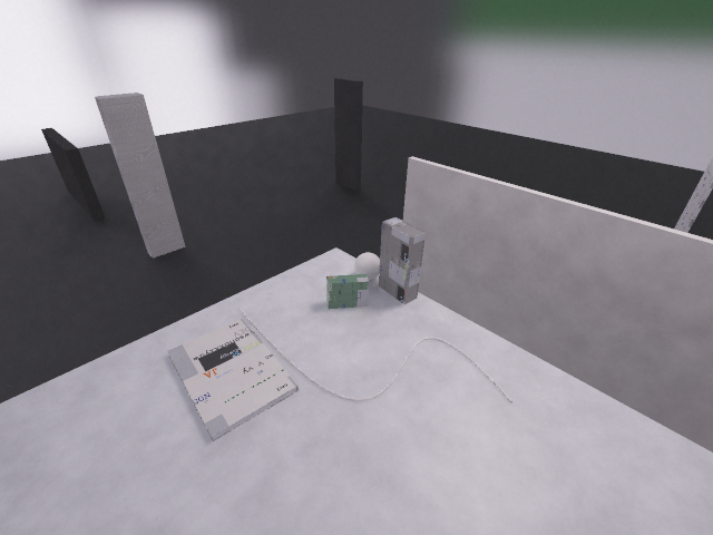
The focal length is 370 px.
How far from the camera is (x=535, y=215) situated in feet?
3.030

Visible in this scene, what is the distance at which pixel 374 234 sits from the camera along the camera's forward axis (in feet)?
7.984

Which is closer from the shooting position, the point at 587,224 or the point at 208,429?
the point at 208,429

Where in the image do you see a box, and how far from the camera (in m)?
(400, 259), 0.792 m

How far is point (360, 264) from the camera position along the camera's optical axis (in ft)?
2.885

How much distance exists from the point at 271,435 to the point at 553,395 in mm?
474

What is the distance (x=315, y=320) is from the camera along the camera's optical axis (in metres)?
0.788

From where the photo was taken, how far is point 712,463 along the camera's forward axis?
53.9cm

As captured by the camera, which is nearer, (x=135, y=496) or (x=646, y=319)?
(x=135, y=496)

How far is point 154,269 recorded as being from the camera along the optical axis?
2060mm

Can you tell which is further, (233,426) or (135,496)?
(233,426)

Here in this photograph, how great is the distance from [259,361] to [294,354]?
2.67 inches

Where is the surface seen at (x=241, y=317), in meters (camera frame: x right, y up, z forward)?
(-0.247, -0.106, 0.794)

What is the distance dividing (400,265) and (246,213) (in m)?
2.115

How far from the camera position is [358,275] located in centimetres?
80.8

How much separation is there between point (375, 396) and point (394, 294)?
28.0cm

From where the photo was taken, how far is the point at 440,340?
2.424 feet

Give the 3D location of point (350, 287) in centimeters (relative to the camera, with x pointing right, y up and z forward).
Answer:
(-1.3, -4.2, 79.3)

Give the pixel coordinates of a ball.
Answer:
(368, 265)
